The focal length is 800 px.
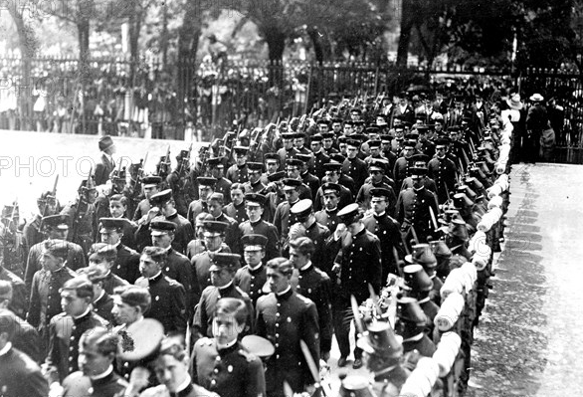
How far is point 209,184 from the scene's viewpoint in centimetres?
876

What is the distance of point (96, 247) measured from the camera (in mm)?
6612

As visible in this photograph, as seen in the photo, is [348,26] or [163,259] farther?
[348,26]

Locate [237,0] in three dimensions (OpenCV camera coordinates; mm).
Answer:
(-1381, -5041, 20280)

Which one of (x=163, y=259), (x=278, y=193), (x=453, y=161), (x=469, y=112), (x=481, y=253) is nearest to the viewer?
(x=163, y=259)

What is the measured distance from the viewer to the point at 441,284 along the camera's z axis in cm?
635

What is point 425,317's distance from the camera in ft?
17.0

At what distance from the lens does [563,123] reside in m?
18.9

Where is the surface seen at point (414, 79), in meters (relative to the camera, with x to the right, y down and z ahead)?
(2.92, -2.83, 18.90)

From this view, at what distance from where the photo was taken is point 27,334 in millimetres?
5108

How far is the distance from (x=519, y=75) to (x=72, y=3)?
462 inches

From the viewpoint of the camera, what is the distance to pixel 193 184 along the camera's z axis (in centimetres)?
1061

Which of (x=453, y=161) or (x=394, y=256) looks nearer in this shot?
(x=394, y=256)

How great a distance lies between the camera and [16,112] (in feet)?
65.8

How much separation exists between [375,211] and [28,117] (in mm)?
14051

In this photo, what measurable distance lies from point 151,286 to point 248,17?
650 inches

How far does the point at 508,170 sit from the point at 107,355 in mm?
11402

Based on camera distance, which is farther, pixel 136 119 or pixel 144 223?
pixel 136 119

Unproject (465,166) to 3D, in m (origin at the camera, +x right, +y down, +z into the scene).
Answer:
(2.73, -0.50, 12.54)

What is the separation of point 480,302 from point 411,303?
3368mm

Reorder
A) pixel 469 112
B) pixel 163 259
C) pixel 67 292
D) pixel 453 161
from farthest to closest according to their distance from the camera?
1. pixel 469 112
2. pixel 453 161
3. pixel 163 259
4. pixel 67 292

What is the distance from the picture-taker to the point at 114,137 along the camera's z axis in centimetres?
1913

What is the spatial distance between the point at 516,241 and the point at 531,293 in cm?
273
